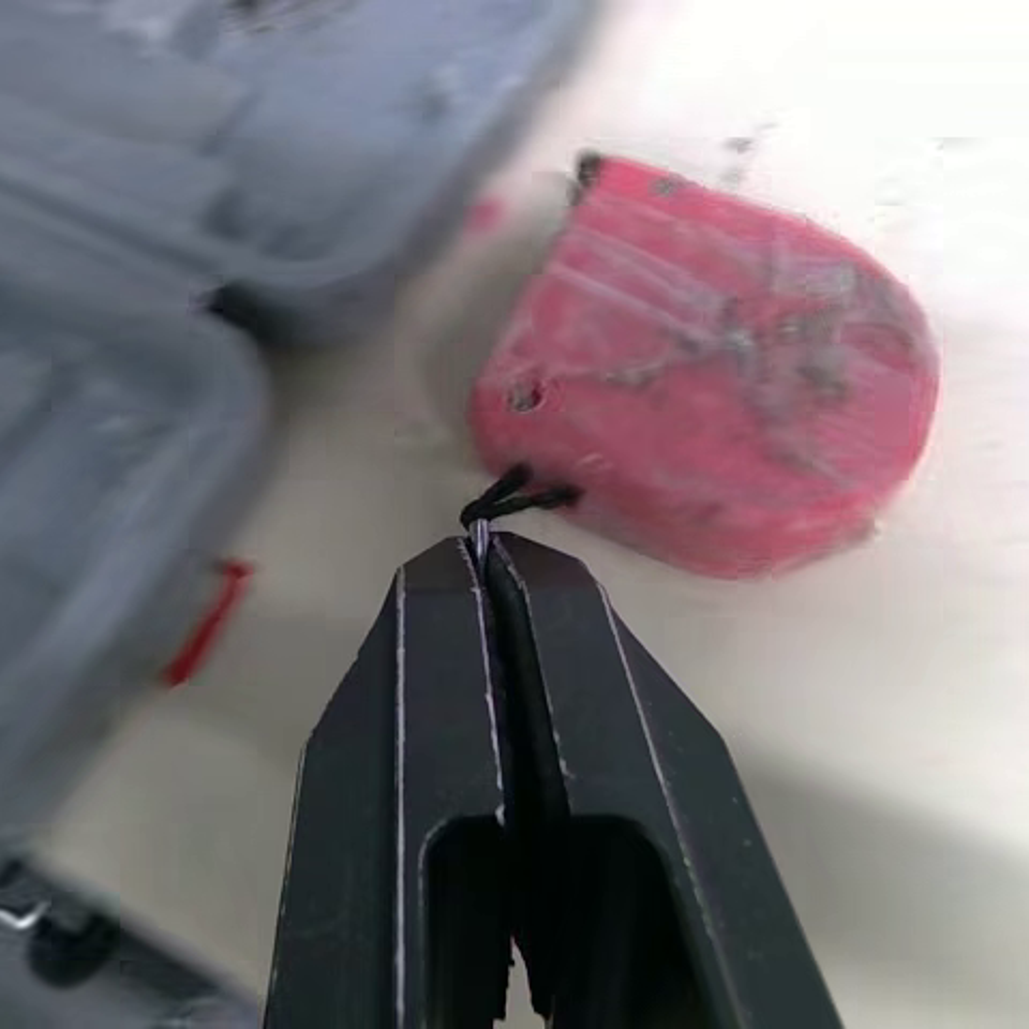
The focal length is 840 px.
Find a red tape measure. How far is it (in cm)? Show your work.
Pixel: (706, 395)
Endpoints: (524, 292), (910, 474)
Apparent size = sqrt((910 - 524)**2 + (474 - 292)**2) = 427 px
Physical size ~ 5.2 cm
Depth = focal length * physical size / apparent size = 840 * 5.2 / 427 = 10.2 cm
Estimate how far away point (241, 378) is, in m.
0.113
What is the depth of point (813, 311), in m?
0.107
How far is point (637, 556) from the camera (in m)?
0.116
